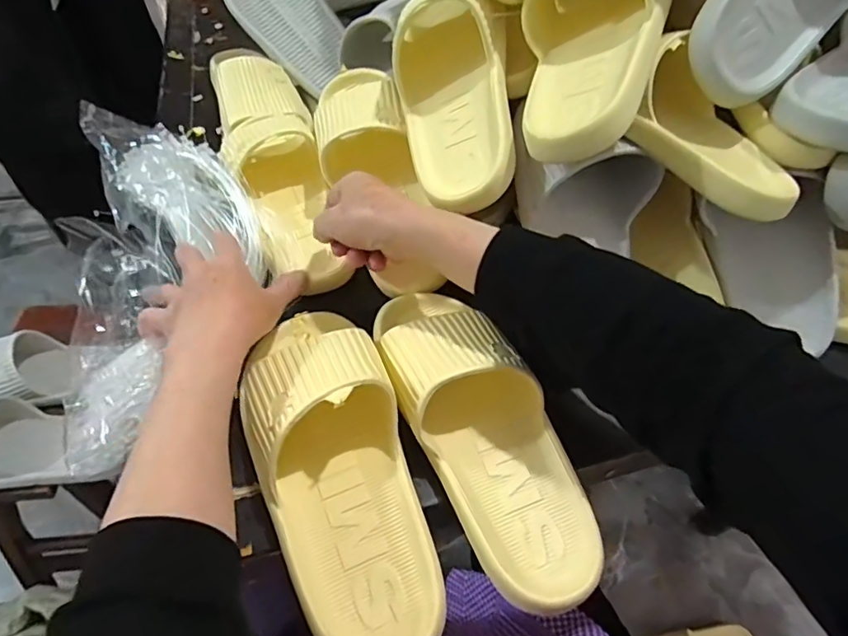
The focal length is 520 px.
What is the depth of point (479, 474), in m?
0.345
